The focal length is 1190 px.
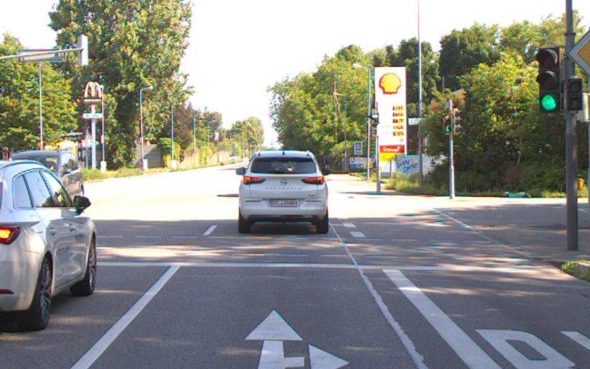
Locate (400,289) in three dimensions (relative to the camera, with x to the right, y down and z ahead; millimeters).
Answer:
(1249, 1181, 14033)

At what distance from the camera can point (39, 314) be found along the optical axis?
33.6 feet

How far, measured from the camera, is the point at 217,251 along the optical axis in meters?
19.0

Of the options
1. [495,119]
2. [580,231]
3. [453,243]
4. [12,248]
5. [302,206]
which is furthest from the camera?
[495,119]

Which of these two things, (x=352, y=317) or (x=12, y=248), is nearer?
(x=12, y=248)

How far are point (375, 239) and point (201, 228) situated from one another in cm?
433

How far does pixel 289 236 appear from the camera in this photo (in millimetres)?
22741

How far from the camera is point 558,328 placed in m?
11.1

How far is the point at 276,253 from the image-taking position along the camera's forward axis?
742 inches

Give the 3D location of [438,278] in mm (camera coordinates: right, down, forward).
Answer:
(1870, 1168, 15478)

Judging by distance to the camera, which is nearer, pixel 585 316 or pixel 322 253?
pixel 585 316

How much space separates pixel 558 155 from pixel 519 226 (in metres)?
20.5

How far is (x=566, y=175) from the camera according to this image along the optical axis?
45.4 meters

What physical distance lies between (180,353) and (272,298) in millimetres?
3648

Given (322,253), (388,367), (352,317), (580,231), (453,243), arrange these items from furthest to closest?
(580,231), (453,243), (322,253), (352,317), (388,367)

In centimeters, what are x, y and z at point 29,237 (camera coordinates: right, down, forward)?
(-224, 42, 1007)

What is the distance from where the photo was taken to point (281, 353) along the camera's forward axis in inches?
369

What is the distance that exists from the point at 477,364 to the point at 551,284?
20.9 feet

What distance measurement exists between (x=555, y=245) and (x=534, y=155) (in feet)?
85.3

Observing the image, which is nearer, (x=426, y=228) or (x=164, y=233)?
(x=164, y=233)

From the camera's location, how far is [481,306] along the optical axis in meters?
12.5

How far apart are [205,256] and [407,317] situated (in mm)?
6920

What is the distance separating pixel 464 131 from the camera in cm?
4850
